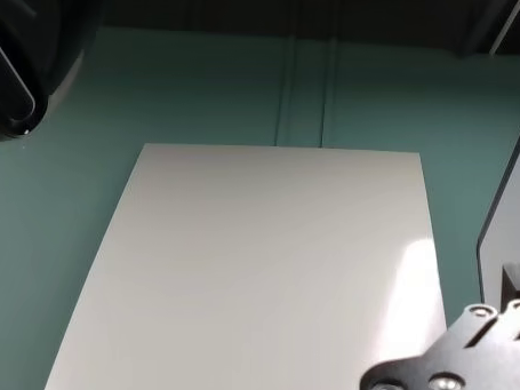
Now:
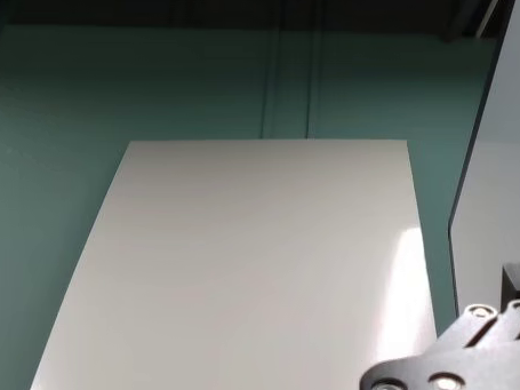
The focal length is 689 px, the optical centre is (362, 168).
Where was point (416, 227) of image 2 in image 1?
[427, 239]
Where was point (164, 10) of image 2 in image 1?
[181, 14]
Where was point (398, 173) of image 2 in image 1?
[411, 185]
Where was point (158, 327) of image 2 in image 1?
[172, 330]
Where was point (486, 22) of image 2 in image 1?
[501, 39]
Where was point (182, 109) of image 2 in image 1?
[197, 112]
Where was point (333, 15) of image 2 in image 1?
[349, 26]
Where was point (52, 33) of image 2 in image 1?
hidden
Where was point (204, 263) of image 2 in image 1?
[218, 267]
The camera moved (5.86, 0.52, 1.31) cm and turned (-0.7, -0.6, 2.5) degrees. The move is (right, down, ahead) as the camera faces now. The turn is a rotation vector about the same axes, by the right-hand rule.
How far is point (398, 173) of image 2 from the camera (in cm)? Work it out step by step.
In image 1: (411, 185)
Lens distortion: small
Without the rotation = (411, 185) rotated by (0.7, 0.6, -2.5) degrees = (419, 174)
Parallax in x = 419 - 398 = 21 px
Pixels from centre = 419 - 362 = 57 px
Depth = (focal length · move right - pixels from centre · move ahead) / parallax = (689 · 5.86 - 57 · 1.31) / 21 = (4037.54 - 74.67) / 21 = 3962.87 / 21 = 188.7 cm
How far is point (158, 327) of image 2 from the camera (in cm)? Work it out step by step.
In image 1: (172, 330)
Lens distortion: small
Without the rotation = (172, 330) rotated by (0.7, 0.6, -2.5) degrees = (187, 329)
Parallax in x = 187 - 158 = 29 px
Pixels from centre = 187 - 362 = -175 px
Depth = (focal length · move right - pixels from centre · move ahead) / parallax = (689 · 5.86 - (-175) · 1.31) / 29 = (4037.54 - (-229.25)) / 29 = 4266.79 / 29 = 147.1 cm
